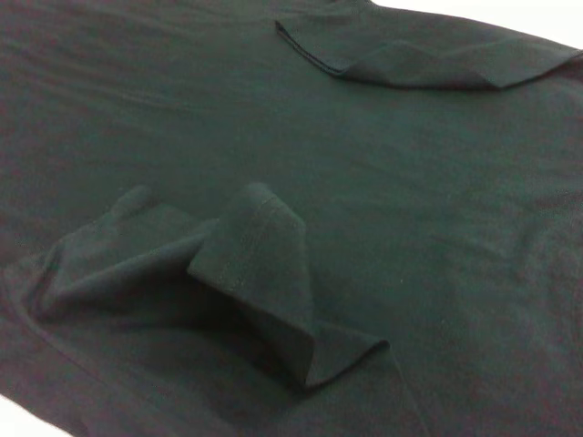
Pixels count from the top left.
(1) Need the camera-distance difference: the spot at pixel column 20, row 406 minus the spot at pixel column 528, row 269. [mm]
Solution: That's about -49 millimeters.
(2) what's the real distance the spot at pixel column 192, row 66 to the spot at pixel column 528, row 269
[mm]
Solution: About 283 millimeters.
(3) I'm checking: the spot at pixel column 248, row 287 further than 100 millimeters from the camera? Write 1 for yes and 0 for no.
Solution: 1
